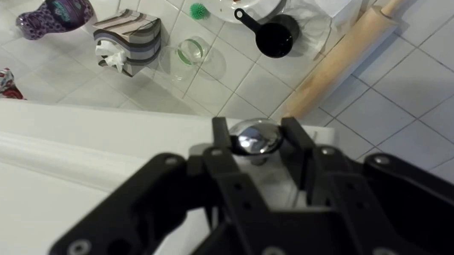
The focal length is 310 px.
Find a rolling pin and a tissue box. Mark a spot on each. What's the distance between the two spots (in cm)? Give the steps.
Rolling pin: at (374, 26), depth ≈ 53.9 cm
Tissue box: at (130, 28), depth ≈ 75.3 cm
Gap in the image plane ≈ 47.0 cm
Depth gap = 75.3 - 53.9 = 21.4 cm
Distance = √(gap in the image plane² + depth gap²) = √(47.0² + 21.4²) = 51.6 cm
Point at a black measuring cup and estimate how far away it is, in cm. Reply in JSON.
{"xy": [278, 32], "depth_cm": 61.9}
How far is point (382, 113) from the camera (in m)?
0.674
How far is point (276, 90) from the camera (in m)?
0.764
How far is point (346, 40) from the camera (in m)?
0.583
